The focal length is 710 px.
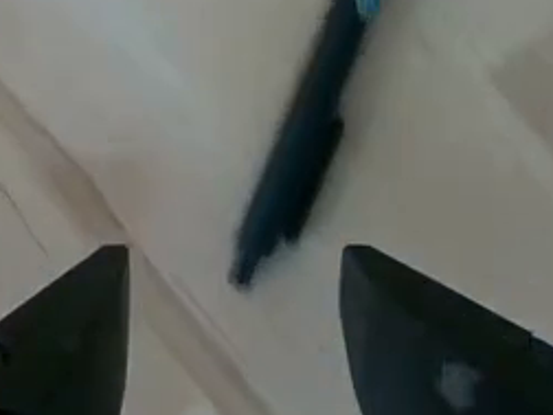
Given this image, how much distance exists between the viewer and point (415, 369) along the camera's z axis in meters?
0.09

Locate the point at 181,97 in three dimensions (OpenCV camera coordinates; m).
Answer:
(-0.022, -0.025, 0.163)

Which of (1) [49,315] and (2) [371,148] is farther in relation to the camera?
(2) [371,148]

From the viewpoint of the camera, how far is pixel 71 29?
0.16 metres

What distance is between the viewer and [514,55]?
155mm

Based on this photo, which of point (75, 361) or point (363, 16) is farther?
point (363, 16)

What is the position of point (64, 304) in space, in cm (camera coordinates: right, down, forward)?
(-2.4, 1.1, 8.0)

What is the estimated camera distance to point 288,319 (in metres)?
0.17

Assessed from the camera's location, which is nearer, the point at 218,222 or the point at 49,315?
the point at 49,315

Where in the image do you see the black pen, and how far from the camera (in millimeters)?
[352,9], 150 millimeters

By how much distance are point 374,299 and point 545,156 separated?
0.08 metres

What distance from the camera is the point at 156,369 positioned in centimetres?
17.2

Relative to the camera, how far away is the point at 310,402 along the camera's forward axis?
169 millimetres

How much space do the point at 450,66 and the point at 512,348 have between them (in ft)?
0.30

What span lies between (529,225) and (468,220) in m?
0.01

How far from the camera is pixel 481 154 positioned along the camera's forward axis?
0.16m

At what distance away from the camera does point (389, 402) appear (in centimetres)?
9.3

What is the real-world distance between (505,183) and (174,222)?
73 mm
